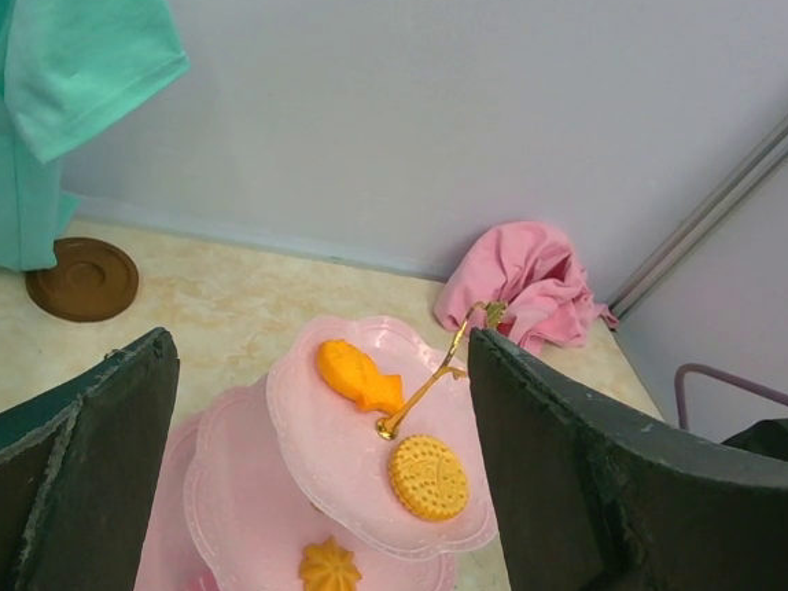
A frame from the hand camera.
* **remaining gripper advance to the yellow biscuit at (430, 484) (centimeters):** 3.6
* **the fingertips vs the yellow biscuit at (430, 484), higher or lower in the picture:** higher
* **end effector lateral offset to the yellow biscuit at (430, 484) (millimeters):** right: 60
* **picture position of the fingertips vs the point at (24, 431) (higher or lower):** higher
